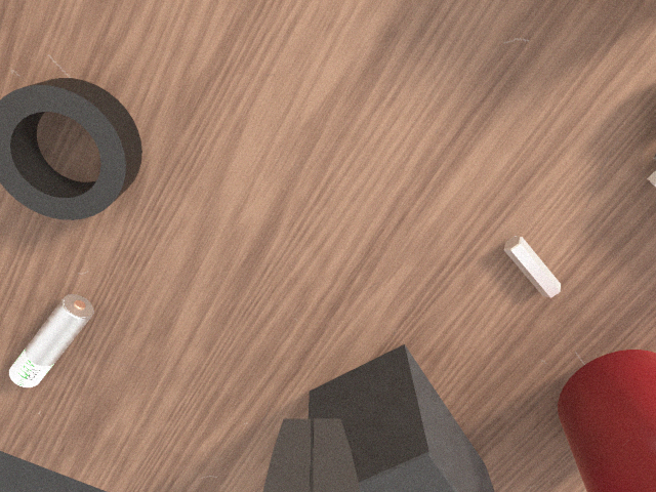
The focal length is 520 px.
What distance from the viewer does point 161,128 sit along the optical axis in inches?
8.07

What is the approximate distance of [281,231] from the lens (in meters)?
0.224

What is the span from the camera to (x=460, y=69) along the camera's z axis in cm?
19.6

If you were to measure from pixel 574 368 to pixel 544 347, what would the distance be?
0.021 metres

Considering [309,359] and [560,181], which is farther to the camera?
[309,359]

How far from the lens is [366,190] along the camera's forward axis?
216 millimetres

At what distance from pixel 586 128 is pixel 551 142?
0.046 ft

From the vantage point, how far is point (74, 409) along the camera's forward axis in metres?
0.265

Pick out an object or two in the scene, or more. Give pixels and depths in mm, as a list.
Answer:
- box (399, 429): 205 mm
- battery (51, 340): 230 mm

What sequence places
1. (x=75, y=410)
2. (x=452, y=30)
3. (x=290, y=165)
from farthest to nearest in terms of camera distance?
(x=75, y=410) > (x=290, y=165) > (x=452, y=30)

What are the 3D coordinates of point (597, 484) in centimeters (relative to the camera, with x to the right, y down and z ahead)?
(11.0, 9.7, 21.4)

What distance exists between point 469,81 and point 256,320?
0.450ft

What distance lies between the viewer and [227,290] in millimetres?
236

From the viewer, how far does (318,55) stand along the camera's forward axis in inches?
7.64

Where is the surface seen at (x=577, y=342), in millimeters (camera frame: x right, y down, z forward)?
(118, 46, 249)

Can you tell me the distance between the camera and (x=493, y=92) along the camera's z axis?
20.0 cm

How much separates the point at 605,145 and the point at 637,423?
0.368ft

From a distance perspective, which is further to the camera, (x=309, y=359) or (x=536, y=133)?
(x=309, y=359)
